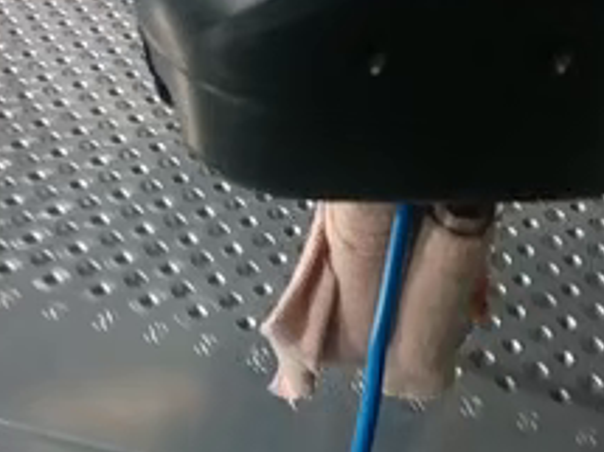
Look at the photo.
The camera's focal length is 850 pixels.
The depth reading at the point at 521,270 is thirty-five centimetres.
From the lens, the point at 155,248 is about thirty-six centimetres away.
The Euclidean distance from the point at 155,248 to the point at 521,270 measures fifteen centimetres.
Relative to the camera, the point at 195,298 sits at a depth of thirty-three centimetres.
